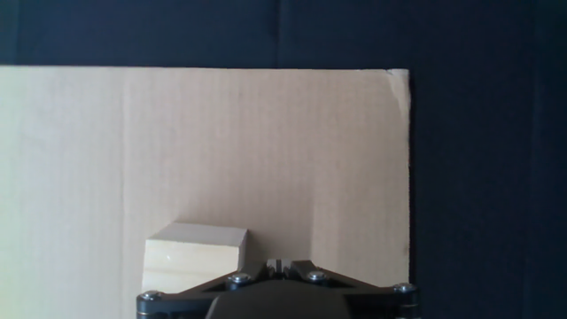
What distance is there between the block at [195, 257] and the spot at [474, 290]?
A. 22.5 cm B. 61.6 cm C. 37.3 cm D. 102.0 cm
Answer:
A. 22.5 cm
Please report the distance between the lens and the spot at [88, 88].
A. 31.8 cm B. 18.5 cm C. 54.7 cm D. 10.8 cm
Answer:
A. 31.8 cm
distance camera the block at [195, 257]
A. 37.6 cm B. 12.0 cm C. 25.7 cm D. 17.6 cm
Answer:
C. 25.7 cm
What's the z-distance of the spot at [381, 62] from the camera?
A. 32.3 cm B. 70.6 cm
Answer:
A. 32.3 cm
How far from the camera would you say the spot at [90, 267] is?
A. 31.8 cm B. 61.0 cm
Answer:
A. 31.8 cm
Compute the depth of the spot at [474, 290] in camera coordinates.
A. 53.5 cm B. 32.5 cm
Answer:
B. 32.5 cm
